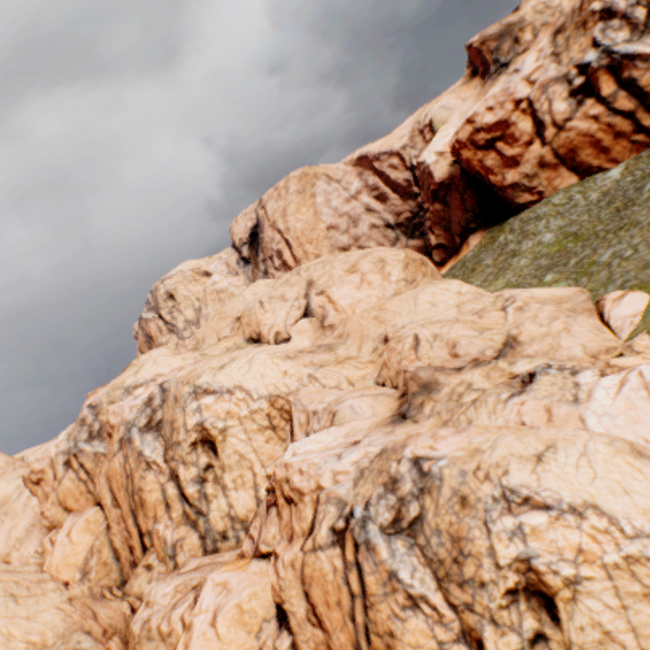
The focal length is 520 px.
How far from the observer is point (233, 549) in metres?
35.9

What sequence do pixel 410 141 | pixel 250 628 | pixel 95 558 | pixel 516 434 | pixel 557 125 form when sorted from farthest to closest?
1. pixel 410 141
2. pixel 557 125
3. pixel 95 558
4. pixel 250 628
5. pixel 516 434

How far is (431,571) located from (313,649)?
21.1ft

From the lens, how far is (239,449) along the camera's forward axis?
120 feet

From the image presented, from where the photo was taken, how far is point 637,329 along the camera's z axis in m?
27.3

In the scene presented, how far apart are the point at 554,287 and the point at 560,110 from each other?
69.3 feet

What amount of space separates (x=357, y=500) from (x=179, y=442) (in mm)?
21260

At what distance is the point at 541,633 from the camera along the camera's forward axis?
51.3ft

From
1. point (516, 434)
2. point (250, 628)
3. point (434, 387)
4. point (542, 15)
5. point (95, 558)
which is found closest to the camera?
point (516, 434)

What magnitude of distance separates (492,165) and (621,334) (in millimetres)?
31879

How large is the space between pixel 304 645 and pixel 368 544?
597 centimetres

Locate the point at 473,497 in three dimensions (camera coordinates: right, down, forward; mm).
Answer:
(4581, 5398, 17033)

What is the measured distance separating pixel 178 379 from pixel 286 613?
75.6 feet

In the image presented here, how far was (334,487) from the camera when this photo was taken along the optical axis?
69.8 ft

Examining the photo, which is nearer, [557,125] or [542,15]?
[557,125]

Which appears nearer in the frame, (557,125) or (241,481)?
(241,481)

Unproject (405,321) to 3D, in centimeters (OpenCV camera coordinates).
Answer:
(580, -33, 3907)

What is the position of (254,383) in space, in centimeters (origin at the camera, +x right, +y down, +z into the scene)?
(-542, 425, 3826)

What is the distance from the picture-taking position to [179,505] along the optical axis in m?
37.1

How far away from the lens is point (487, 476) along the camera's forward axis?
1716 centimetres

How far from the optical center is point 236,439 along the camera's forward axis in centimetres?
3682

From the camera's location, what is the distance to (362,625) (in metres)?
18.2
